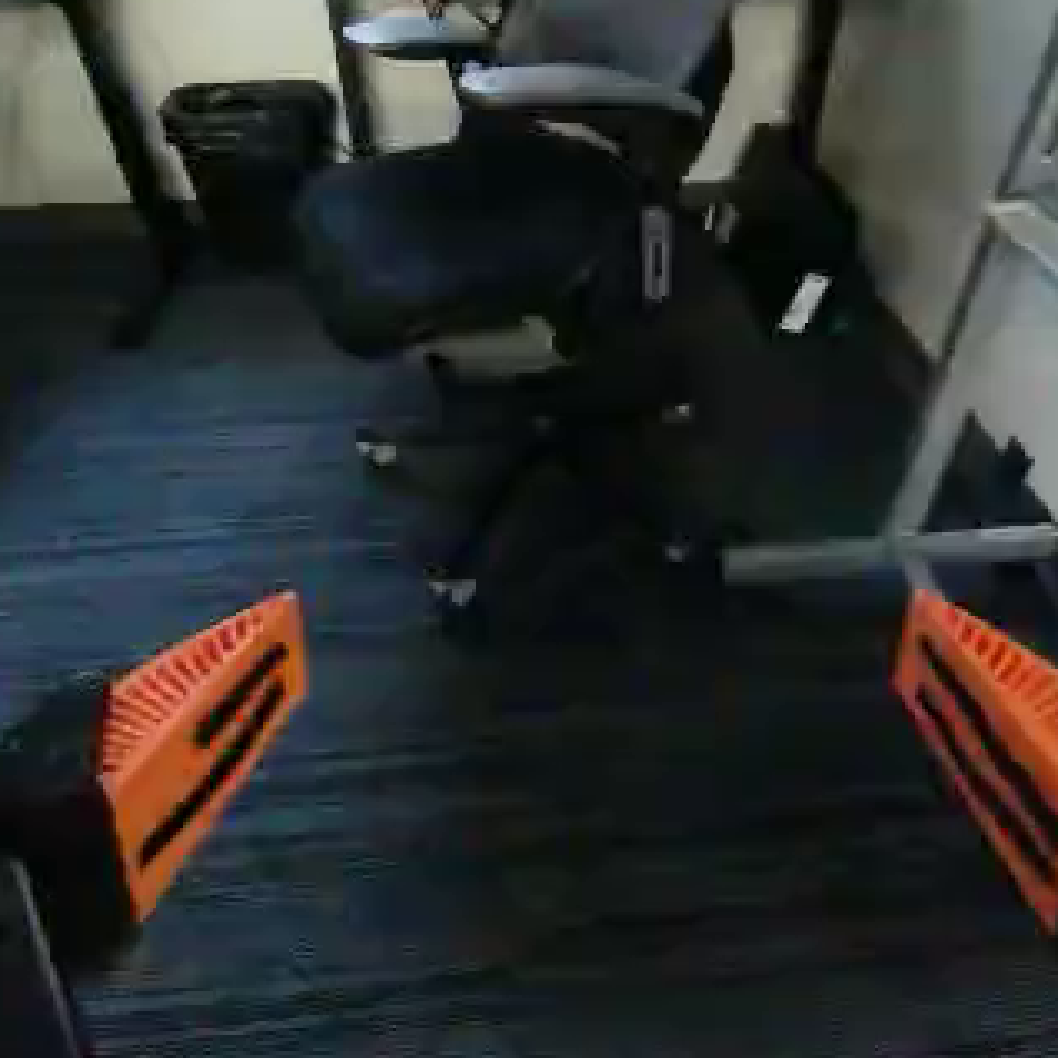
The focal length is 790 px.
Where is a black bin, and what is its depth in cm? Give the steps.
Location: (247, 138)
Opposite edges: (247, 81), (247, 264)
Apparent size = 264 - 81 = 183 px
True size ≈ 43.7 cm
Distance from the camera = focal length × true size / apparent size = 790 × 43.7 / 183 = 188.7 cm
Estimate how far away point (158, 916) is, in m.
0.90
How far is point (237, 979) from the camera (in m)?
0.85
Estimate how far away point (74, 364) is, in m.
1.73
